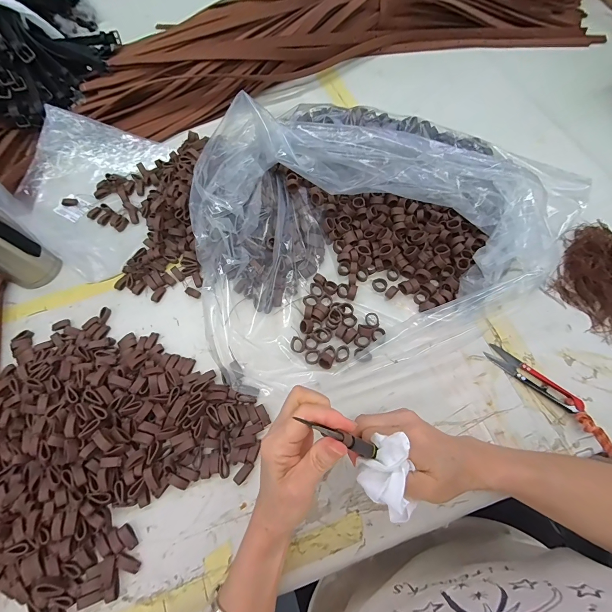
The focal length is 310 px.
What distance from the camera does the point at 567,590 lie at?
22.9 centimetres

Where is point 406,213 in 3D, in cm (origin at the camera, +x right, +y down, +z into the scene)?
(13.7, -12.5, 42.2)

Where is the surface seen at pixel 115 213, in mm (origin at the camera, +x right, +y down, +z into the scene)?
(-298, -144, 486)

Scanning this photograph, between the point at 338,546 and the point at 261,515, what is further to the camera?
the point at 338,546

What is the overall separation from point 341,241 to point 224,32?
467 mm

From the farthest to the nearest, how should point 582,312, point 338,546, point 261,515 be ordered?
point 582,312
point 338,546
point 261,515

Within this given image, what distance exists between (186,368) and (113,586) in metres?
0.210

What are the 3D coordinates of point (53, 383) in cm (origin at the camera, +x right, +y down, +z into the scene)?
(-29.5, 9.0, 36.2)

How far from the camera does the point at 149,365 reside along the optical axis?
1.223ft

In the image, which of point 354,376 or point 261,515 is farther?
point 354,376

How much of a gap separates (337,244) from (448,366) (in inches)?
8.41

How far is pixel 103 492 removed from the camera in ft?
1.044

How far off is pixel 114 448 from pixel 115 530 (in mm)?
78

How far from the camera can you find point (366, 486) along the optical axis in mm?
239

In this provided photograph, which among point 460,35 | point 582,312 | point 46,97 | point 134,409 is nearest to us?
point 134,409

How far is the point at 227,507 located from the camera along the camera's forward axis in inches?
12.62

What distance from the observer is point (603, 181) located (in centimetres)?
46.1

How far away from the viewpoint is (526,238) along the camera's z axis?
334 mm

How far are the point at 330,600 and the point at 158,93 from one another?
783 millimetres

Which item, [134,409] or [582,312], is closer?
[134,409]

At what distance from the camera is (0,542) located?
30.9cm

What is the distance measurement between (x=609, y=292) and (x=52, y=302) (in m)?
0.733

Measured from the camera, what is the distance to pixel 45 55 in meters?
0.536
